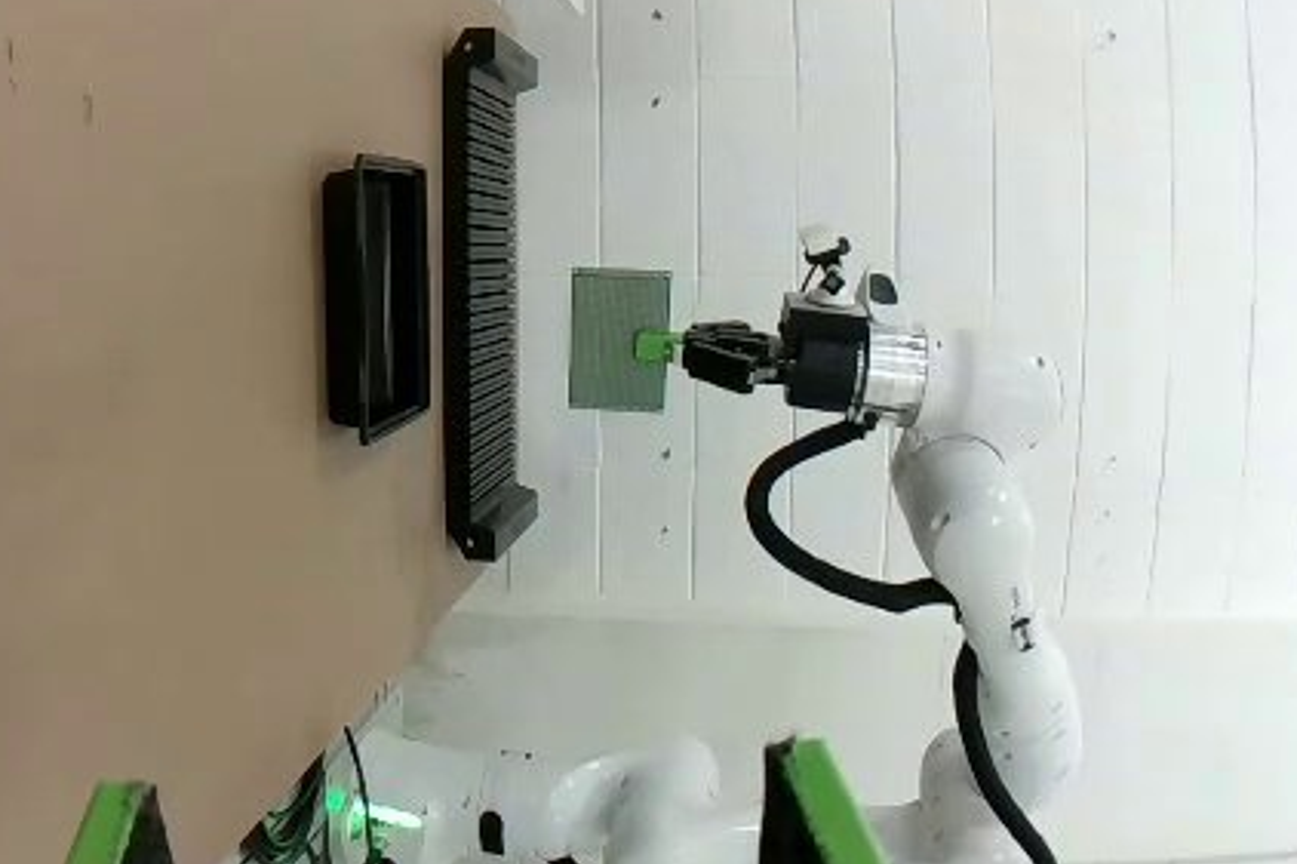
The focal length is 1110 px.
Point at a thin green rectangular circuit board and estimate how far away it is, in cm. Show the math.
Pixel: (622, 342)
Endpoints: (616, 409), (622, 267)
Size in pixels = sqrt((622 - 616)^2 + (409 - 267)^2) = 142 px
Real size: about 11.5 cm
Distance from the camera = focal length * real size / size in pixels = 1110 * 11.5 / 142 = 89.9 cm
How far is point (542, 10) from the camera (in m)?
2.04
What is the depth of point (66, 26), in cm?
42.3
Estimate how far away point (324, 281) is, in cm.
70.7
